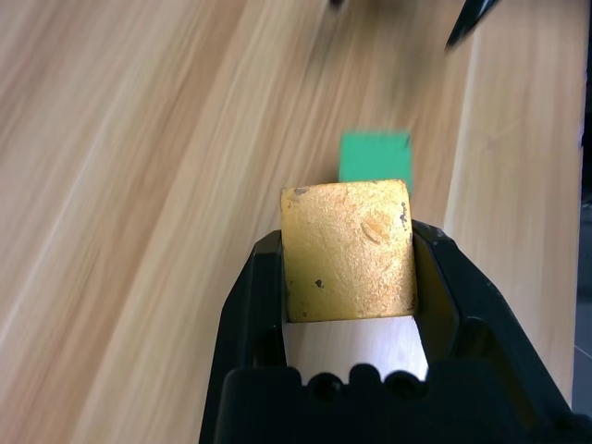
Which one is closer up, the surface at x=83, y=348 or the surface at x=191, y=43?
surface at x=83, y=348
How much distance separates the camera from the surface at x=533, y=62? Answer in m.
0.301
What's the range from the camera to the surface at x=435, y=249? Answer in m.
0.100
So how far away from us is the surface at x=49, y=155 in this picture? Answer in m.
0.318
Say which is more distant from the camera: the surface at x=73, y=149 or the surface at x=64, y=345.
surface at x=73, y=149
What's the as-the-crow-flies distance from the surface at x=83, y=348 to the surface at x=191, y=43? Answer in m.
0.278
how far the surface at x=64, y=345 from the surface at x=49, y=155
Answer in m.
0.165
